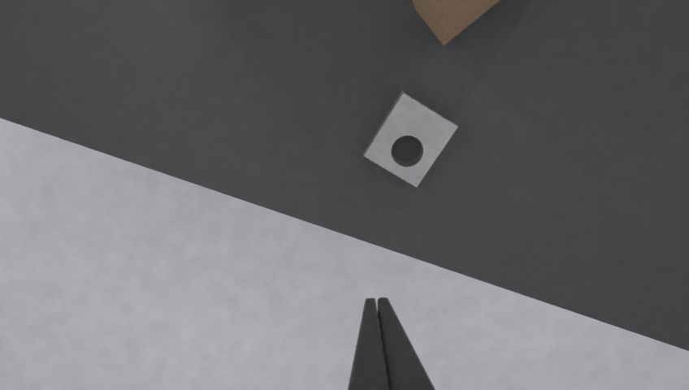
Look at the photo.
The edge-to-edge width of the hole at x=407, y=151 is 1.1 inches.
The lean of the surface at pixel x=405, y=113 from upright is 90 deg.
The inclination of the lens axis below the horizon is 71 deg.
